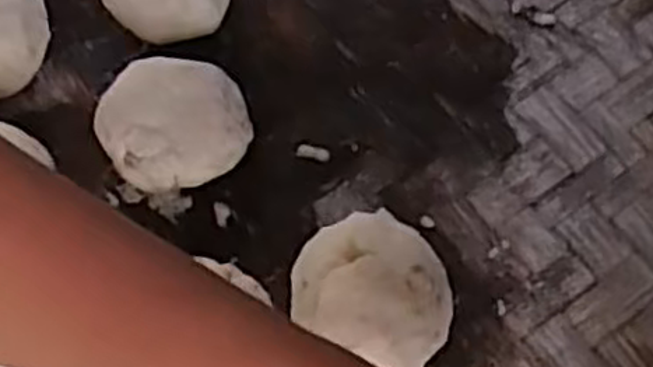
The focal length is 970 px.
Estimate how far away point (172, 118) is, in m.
0.516
